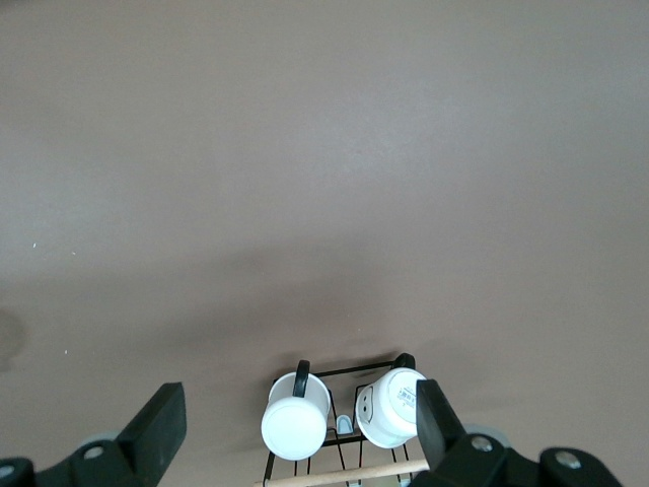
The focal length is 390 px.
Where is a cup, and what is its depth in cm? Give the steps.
Position in the image: (294, 423)
Edges: (286, 459), (309, 368)
Size in the image = sqrt((309 - 286)**2 + (459 - 368)**2) = 94 px
True size ~ 12.4 cm
Depth = focal length * true size / size in the image = 390 * 12.4 / 94 = 51.4 cm
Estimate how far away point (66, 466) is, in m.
0.100
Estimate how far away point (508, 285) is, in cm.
63.6
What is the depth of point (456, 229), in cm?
62.3
